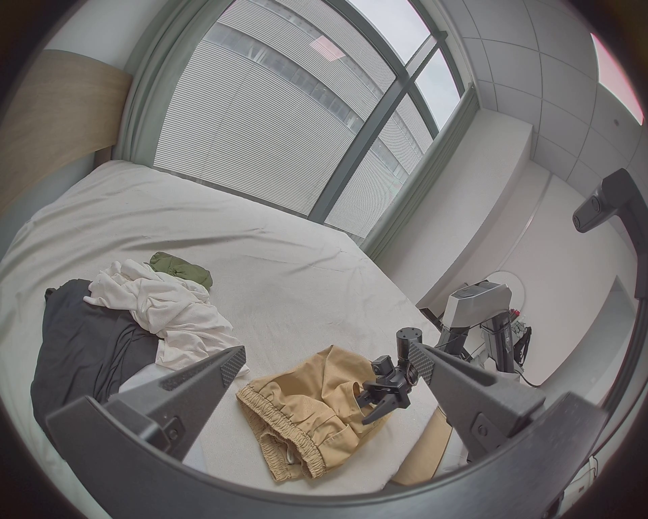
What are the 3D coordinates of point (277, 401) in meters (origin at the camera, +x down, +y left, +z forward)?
(0.232, 0.073, 0.231)

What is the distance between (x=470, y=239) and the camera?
61.58 inches

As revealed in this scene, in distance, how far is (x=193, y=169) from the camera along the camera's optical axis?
35.57 inches

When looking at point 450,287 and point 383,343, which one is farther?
point 450,287

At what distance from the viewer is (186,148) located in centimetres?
80.5

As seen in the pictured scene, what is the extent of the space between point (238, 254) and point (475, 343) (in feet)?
9.672

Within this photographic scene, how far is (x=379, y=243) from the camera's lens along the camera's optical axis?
2060 mm

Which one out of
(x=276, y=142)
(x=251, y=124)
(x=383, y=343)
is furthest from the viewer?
(x=276, y=142)

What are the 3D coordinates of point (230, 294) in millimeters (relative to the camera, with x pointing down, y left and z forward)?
(96, 247, 434)

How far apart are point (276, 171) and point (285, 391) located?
53.54 inches

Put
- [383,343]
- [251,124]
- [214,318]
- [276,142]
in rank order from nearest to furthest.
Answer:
1. [214,318]
2. [383,343]
3. [251,124]
4. [276,142]

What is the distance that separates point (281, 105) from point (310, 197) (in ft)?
2.609

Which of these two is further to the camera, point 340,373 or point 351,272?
point 351,272

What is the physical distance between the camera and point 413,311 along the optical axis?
1.052 m

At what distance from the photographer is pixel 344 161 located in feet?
4.653

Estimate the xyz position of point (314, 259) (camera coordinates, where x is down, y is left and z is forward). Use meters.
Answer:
(0.001, 0.038, 0.885)

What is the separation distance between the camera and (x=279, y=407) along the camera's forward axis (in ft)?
0.742

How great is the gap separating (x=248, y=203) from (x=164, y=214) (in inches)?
23.41

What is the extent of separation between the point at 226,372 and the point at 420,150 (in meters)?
2.325

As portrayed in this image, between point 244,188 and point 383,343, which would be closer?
point 383,343

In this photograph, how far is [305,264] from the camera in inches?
31.13

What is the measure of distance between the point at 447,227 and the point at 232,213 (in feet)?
6.977

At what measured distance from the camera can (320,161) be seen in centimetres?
135.5
